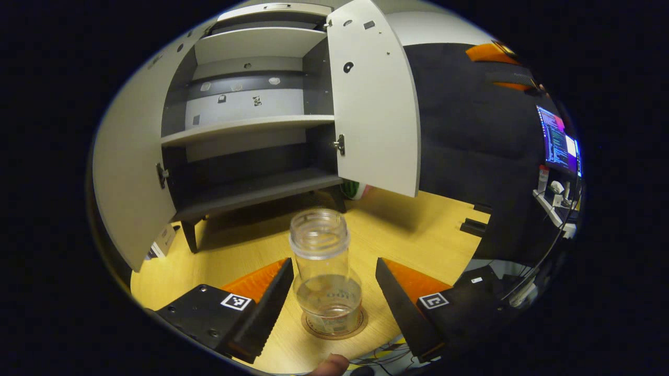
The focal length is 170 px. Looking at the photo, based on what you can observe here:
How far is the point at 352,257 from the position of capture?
34.7cm

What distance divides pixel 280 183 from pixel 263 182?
67mm

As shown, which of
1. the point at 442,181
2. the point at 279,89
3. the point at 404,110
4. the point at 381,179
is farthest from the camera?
the point at 442,181

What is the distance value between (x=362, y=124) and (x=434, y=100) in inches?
23.61

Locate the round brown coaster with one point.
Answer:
(336, 336)

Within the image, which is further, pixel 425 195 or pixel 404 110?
pixel 425 195

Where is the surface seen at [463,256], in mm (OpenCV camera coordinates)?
(307, 176, 277)

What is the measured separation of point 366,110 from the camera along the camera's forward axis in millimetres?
318

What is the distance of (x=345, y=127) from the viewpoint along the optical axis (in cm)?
39.7

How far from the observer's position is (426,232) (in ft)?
1.306

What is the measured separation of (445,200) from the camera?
0.575m

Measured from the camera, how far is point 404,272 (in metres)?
0.108

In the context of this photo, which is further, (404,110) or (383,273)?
(404,110)

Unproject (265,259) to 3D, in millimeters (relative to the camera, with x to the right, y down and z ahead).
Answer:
(-154, 177, 331)

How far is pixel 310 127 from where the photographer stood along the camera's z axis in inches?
22.67

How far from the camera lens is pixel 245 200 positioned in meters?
0.360

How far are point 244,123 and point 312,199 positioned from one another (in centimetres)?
45.6

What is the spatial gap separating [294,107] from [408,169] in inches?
22.33

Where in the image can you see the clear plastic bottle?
(324, 271)
